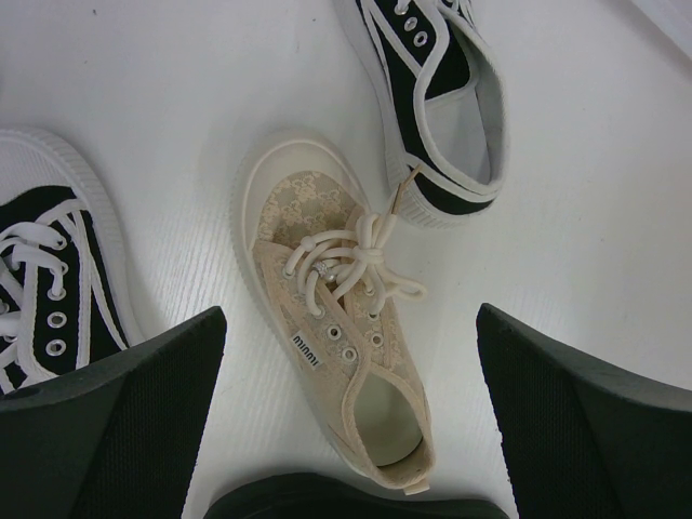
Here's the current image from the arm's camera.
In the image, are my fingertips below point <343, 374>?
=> No.
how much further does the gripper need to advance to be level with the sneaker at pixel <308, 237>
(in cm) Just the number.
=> 9.9
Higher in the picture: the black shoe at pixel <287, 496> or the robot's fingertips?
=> The robot's fingertips.
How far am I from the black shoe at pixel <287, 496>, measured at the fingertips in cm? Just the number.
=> 21.5
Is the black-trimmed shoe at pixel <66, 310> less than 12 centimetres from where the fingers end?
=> No.
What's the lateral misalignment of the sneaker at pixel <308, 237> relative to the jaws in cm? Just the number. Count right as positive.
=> -2.5
